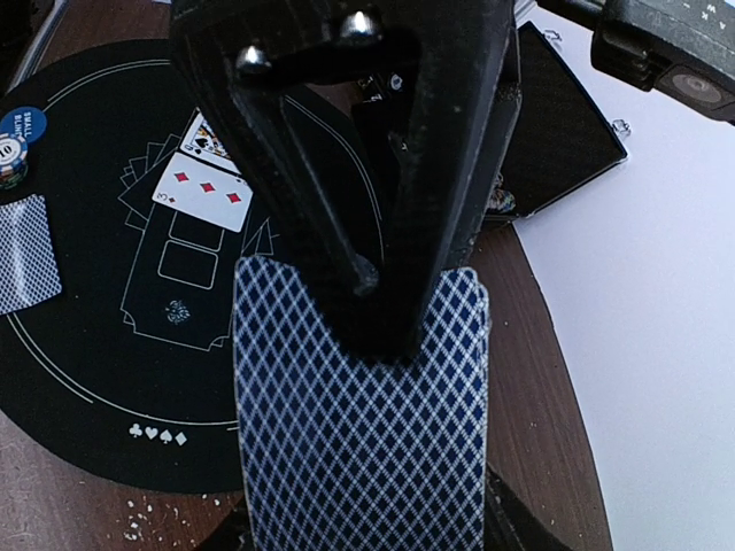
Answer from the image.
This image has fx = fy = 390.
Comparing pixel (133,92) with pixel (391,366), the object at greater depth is pixel (133,92).
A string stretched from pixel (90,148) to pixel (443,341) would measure 34.6 cm.
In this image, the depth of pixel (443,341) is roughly 8.1 cm.
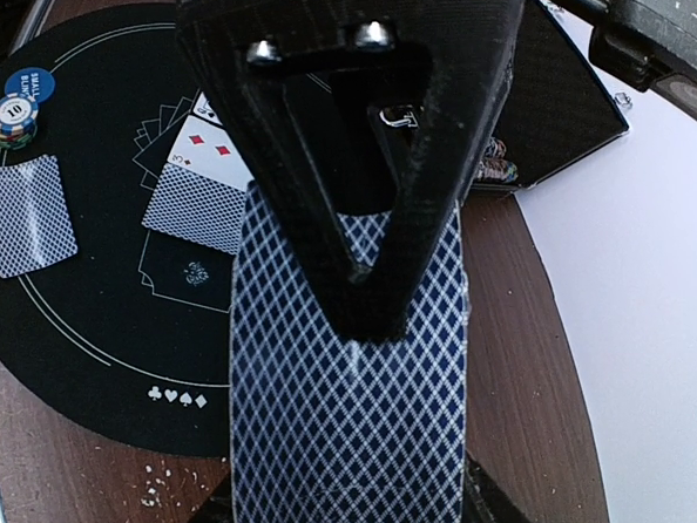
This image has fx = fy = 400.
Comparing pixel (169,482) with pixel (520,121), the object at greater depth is pixel (520,121).
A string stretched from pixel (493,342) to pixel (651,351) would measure 27.5 cm.
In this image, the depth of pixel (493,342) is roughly 44.9 cm.
